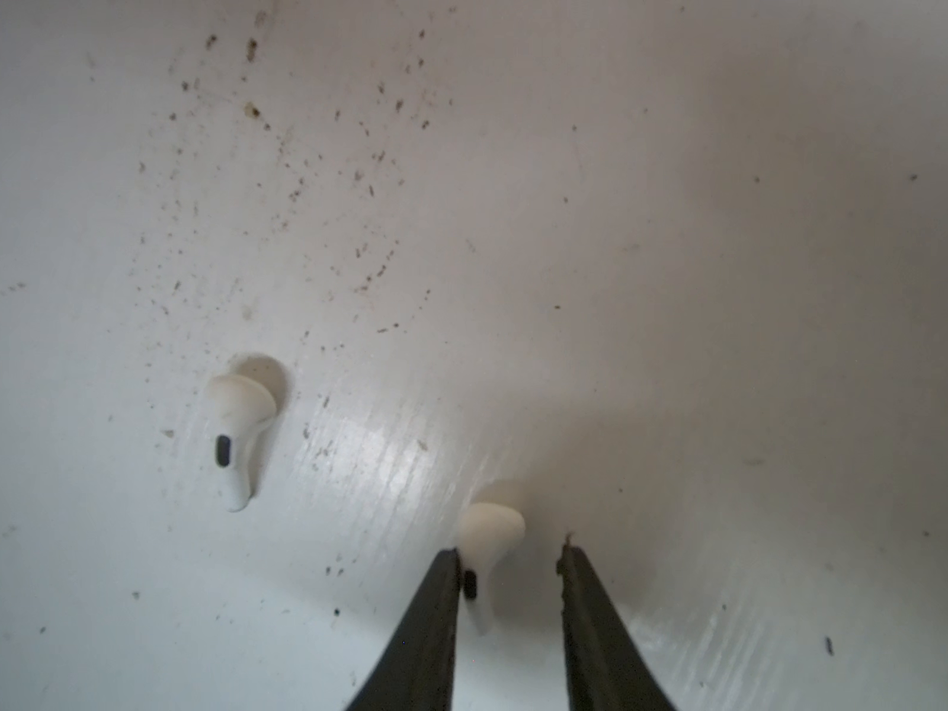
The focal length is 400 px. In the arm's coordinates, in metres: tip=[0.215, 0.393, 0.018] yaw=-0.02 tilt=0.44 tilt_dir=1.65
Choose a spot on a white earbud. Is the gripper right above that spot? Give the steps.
White earbud: at (490, 536)
Where the gripper would land: (505, 558)
Gap right in the picture: about -0.004 m
Gap up in the picture: about 0.005 m
Picture right, in the arm's axes = (cos(yaw), sin(yaw)) = (cos(-0.02), sin(-0.02)) = (1.000, -0.020)
Picture up, in the arm's axes = (-sin(yaw), cos(yaw)) = (0.020, 1.000)
Move = gap right * picture right + gap up * picture up = -0.004 * (1.000, -0.020) + 0.005 * (0.020, 1.000) = (-0.004, 0.005) m
New position = tip + move = (0.215, 0.393) + (-0.004, 0.005) = (0.211, 0.398) m
Distance to move = sqrt((-0.004)^2 + 0.005^2) = 0.006 m
Lined up (within 0.02 m)? 0.006 < 0.02, so yes
